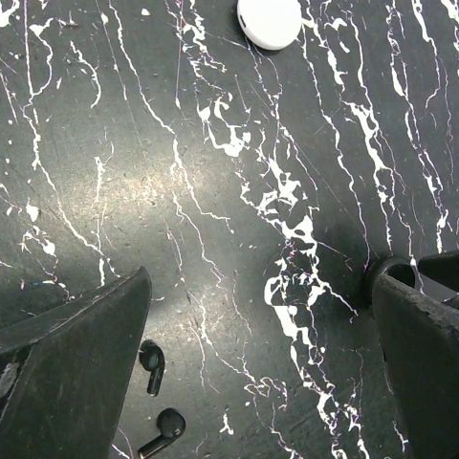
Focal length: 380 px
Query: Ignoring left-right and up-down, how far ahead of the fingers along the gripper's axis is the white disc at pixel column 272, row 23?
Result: 8.2 in.
